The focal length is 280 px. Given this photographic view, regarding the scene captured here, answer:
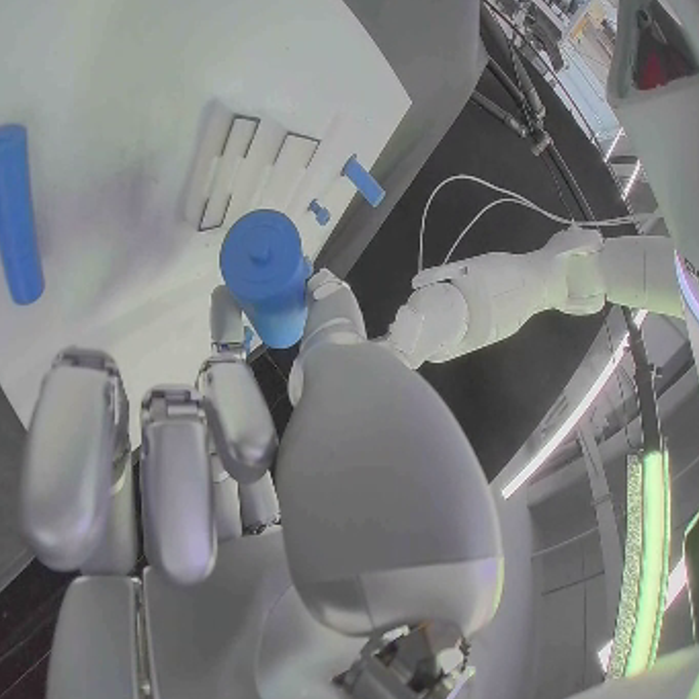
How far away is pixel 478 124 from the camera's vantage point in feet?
1.995

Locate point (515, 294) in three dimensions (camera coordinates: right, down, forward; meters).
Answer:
(0.248, -0.066, 0.380)

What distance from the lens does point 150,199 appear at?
0.322ft

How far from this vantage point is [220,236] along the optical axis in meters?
0.168

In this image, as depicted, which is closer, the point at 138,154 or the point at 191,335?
the point at 138,154

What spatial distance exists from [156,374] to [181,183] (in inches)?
5.89

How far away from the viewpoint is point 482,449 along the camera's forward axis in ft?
3.948

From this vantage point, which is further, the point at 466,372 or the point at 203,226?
the point at 466,372

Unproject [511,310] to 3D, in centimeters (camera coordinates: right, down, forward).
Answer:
(24.1, -4.7, 38.2)

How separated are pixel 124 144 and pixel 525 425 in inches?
55.08

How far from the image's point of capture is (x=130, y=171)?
0.079 meters

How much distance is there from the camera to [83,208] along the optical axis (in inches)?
2.66

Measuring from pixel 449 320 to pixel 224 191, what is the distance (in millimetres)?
311

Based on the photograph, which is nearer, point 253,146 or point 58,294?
point 58,294

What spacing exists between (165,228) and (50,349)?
81 mm

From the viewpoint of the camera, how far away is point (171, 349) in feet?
0.647

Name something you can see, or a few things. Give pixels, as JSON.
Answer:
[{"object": "blue rod", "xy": [9, 212]}, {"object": "small blue plastic cylinder", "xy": [269, 273]}]

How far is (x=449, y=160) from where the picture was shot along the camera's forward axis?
66.0 centimetres
